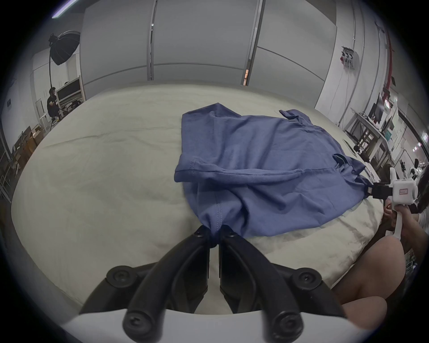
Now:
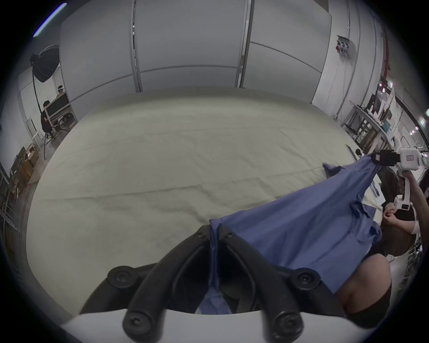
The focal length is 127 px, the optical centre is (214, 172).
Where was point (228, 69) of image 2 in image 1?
[234, 70]
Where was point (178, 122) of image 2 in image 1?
[184, 95]
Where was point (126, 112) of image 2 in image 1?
[138, 89]
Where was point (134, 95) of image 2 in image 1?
[144, 82]
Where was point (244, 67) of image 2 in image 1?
[250, 70]
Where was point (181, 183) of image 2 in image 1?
[178, 125]
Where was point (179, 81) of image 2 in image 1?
[189, 76]
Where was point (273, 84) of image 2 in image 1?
[277, 88]
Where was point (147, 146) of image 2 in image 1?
[153, 105]
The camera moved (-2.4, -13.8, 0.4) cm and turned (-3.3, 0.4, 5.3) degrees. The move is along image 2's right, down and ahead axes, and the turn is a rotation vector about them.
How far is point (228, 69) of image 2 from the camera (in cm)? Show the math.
Match in image 1: (234, 70)
Lens distortion: too large to triangulate
Estimated depth ≈ 97.4 cm
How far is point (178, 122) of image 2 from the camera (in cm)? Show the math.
Match in image 1: (184, 95)
Lens distortion: too large to triangulate
Estimated depth ≈ 40.2 cm
